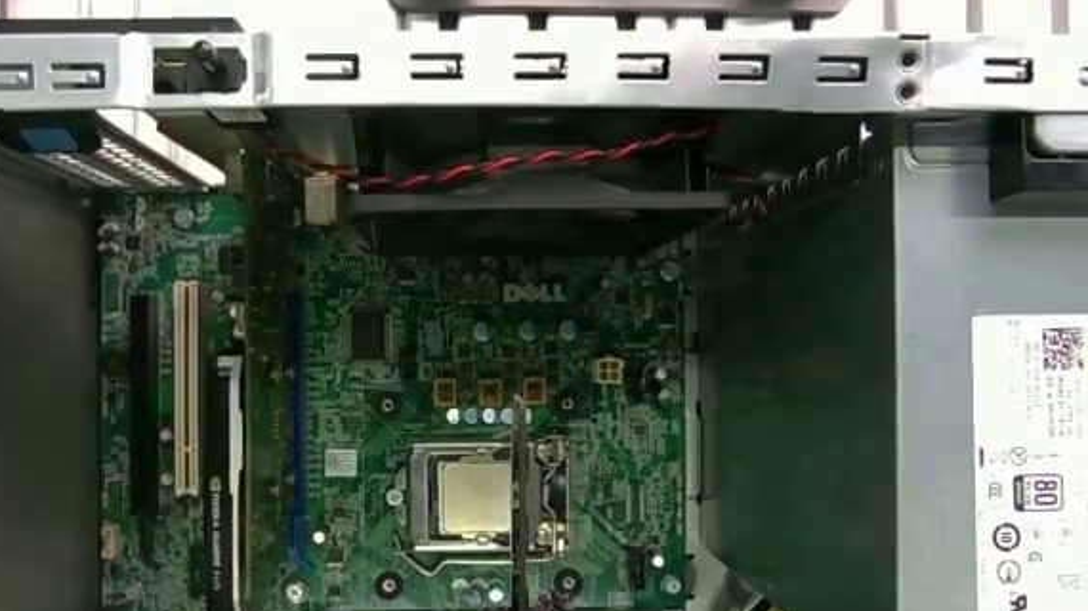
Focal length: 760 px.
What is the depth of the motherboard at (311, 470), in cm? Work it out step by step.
Real span: about 24.1 cm
Edge pixels: (103, 473), (681, 466)
Span in the image = sqrt((681 - 103)^2 + (473 - 466)^2) = 578 px
Depth = focal length * real span / span in the image = 760 * 24.1 / 578 = 31.7 cm
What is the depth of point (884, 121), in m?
0.177
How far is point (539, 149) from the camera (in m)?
0.173
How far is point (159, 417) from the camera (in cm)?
30.8
